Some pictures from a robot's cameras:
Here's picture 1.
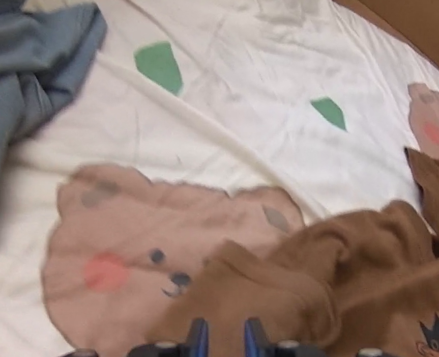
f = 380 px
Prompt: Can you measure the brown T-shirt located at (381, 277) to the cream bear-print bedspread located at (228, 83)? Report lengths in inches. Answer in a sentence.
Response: I get 9.8 inches.

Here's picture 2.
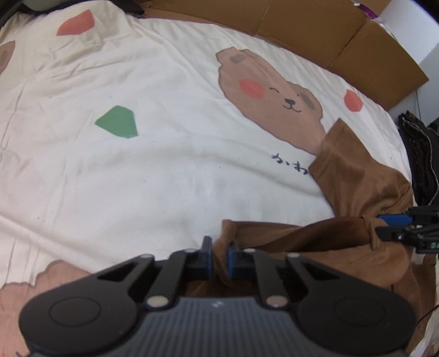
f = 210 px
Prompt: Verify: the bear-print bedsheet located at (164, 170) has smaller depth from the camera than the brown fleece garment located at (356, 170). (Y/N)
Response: Y

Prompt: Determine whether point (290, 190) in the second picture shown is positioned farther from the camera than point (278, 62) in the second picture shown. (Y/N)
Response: N

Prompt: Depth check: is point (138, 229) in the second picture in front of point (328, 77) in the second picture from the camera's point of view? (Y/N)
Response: Y

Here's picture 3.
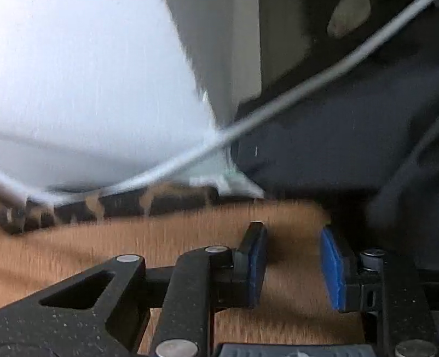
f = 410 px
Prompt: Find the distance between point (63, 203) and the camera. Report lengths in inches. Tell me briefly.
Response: About 7.8 inches.

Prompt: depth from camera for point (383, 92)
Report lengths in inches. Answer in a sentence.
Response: The camera is 6.9 inches from point (383, 92).

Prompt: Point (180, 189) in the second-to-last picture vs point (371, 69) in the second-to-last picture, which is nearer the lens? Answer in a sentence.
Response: Point (180, 189) in the second-to-last picture is closer.

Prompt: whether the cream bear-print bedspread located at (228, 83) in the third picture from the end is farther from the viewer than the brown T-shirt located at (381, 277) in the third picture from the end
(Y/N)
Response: Y

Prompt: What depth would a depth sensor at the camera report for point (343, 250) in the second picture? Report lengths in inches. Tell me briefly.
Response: 6.9 inches.

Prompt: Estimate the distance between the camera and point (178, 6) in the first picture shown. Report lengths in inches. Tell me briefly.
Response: 17.5 inches.

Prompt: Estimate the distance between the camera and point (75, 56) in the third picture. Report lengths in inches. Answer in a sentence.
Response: It's 6.0 inches away.

